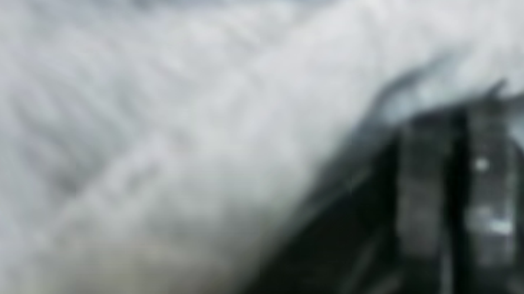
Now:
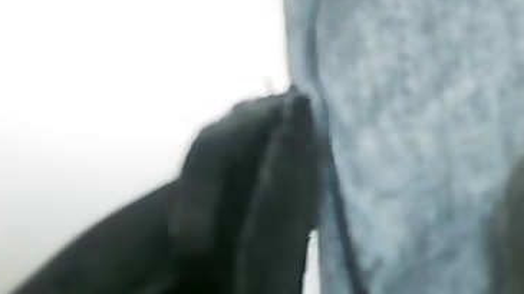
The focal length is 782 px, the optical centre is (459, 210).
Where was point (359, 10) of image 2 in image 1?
out of view
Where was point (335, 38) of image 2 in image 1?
out of view
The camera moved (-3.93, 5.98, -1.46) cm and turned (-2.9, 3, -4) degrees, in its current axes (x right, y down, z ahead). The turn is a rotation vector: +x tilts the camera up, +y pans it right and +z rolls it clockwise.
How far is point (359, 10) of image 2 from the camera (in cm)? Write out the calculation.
In image 1: out of view, so can't triangulate
Estimated depth ≈ 11.8 cm
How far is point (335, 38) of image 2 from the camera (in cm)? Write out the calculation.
In image 1: out of view, so can't triangulate
Estimated depth ≈ 11.8 cm
